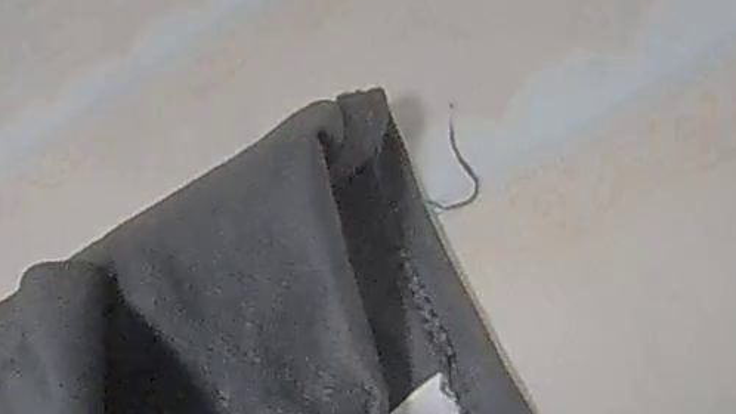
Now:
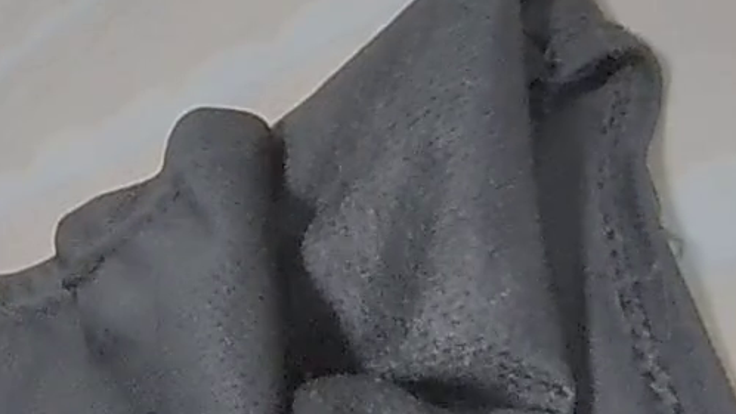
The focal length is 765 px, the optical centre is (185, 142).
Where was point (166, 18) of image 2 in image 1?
[36, 38]
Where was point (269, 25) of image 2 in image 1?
[122, 42]
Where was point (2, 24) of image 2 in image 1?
out of view
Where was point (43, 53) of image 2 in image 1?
out of view
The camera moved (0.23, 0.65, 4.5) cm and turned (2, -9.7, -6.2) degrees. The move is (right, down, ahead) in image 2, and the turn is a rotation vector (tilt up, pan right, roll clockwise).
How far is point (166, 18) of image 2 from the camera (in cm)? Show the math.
Match in image 1: (36, 38)
Lens distortion: small
With the camera's turn undone = (36, 38) rotated by (-2, 9.7, 6.2) degrees = (178, 58)
Disparity in y = 58 - 18 = 40 px
Pixels from centre = 58 - 142 = -84 px
Depth = (focal length * move down - pixels from centre * move ahead) / disparity = (765 * 0.65 - (-84) * 4.5) / 40 = (497.25 - (-378)) / 40 = 875.25 / 40 = 21.9 cm
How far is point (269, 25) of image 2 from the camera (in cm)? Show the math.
Match in image 1: (122, 42)
Lens distortion: small
With the camera's turn undone = (122, 42) rotated by (-2, 9.7, 6.2) degrees = (261, 70)
Disparity in y = 70 - 25 = 45 px
Pixels from centre = 70 - 142 = -72 px
Depth = (focal length * move down - pixels from centre * move ahead) / disparity = (765 * 0.65 - (-72) * 4.5) / 45 = (497.25 - (-324)) / 45 = 821.25 / 45 = 18.2 cm
